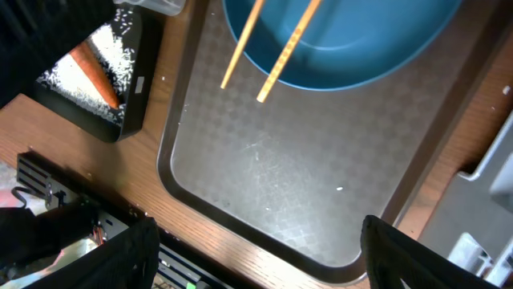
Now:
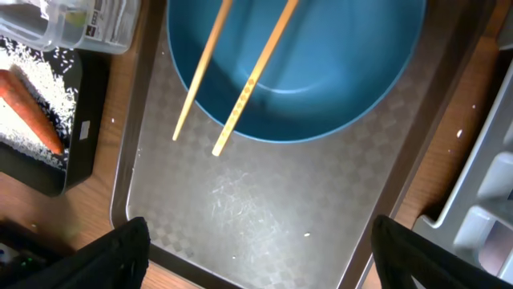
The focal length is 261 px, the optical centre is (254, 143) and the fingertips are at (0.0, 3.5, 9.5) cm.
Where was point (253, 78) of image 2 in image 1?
[300, 27]
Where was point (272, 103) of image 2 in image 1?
[313, 60]
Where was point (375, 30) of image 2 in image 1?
out of view
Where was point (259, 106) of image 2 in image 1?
[301, 62]
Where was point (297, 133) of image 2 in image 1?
[336, 82]
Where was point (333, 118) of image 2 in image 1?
[372, 69]
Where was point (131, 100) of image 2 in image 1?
[181, 58]
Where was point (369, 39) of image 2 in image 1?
out of view
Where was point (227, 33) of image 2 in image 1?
out of view
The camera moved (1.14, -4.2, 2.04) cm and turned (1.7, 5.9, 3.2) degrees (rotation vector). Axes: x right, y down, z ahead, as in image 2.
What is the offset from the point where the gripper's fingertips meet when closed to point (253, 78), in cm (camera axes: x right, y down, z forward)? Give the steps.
Same point in image 1: (300, 27)
Lens distortion: small
With the camera's turn undone = (300, 27) rotated by (-1.7, -5.9, -3.2) degrees = (266, 36)
Parallax in y = 36 - 78 = -42 px
Pixels from centre = 36 - 143 = -107 px
Depth = (focal length * move down - pixels from centre * move ahead) / parallax = (261 * (-4.2) - (-107) * 2.04) / (-42) = (-1096.2 - (-218.28)) / (-42) = -877.92 / (-42) = 20.9 cm
Right of the camera = (x - centre x) * depth / focal length = (253 - 254) * 20.9 / 261 = -0.1 cm
Down from the camera = (y - centre y) * depth / focal length = (78 - 143) * 20.9 / 261 = -5.2 cm
Offset = (right, down, depth) - fingertips = (-0.1, -5.2, 20.9) - (0.0, 3.5, 9.5) = (-0.1, -8.7, 11.4) cm
If I closed now, would that point be between the fingertips? no
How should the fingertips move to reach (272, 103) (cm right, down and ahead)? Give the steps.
Same point in image 1: (313, 60)
Lens distortion: small
With the camera's turn undone = (313, 60) rotated by (-1.7, -5.9, -3.2) degrees = (281, 67)
Parallax in y = 67 - 103 = -36 px
Pixels from centre = 67 - 143 = -76 px
Depth = (focal length * move down - pixels from centre * move ahead) / parallax = (261 * (-4.2) - (-76) * 2.04) / (-36) = (-1096.2 - (-155.04)) / (-36) = -941.16 / (-36) = 26.1 cm
Right of the camera = (x - centre x) * depth / focal length = (272 - 254) * 26.1 / 261 = 1.8 cm
Down from the camera = (y - centre y) * depth / focal length = (103 - 143) * 26.1 / 261 = -4.0 cm
Offset = (right, down, depth) - fingertips = (1.8, -4.0, 26.1) - (0.0, 3.5, 9.5) = (1.8, -7.5, 16.6) cm
If I closed now, would that point be between the fingertips? no
